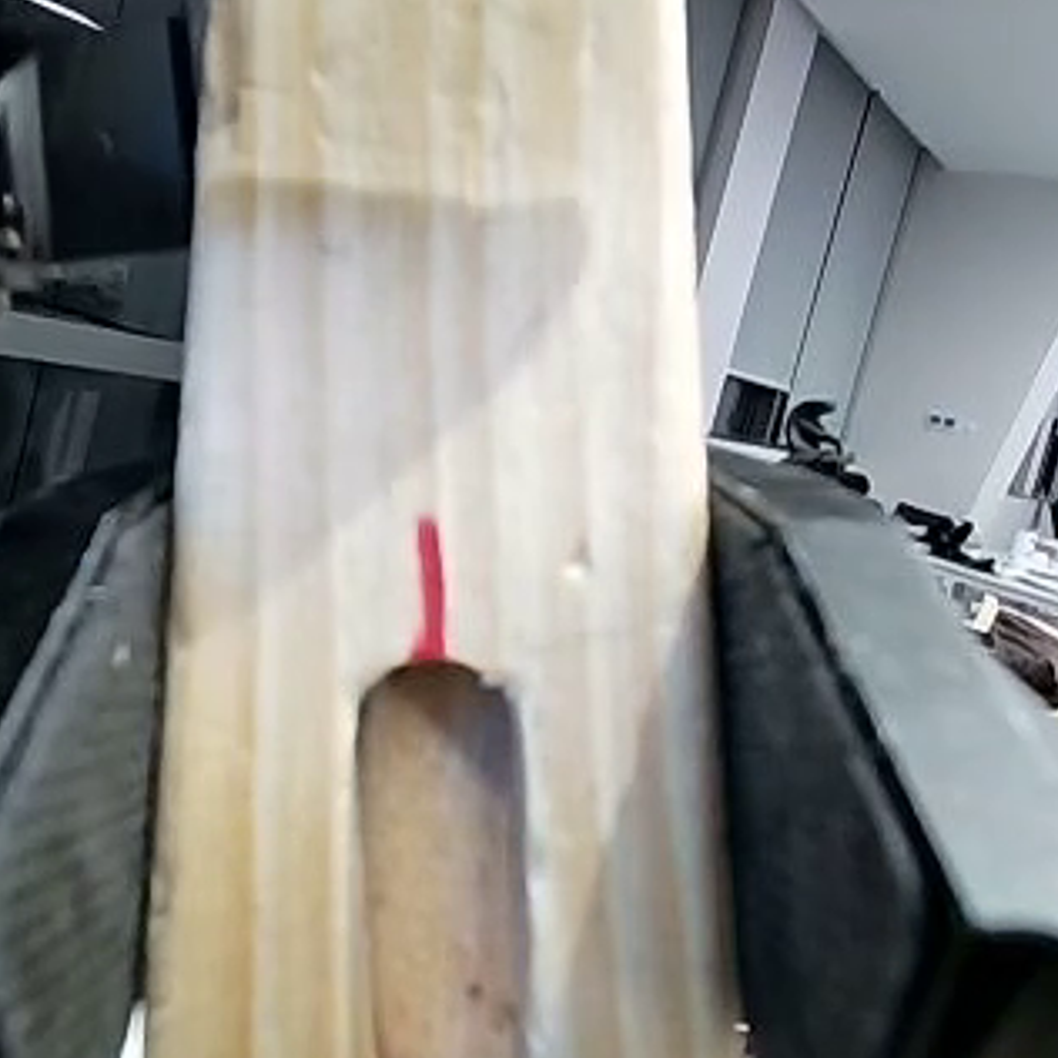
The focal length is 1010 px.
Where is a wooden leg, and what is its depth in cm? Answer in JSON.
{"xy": [440, 882], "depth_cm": 7.6}
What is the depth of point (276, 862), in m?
0.074
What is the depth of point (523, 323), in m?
0.084
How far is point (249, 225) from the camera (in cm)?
8.5
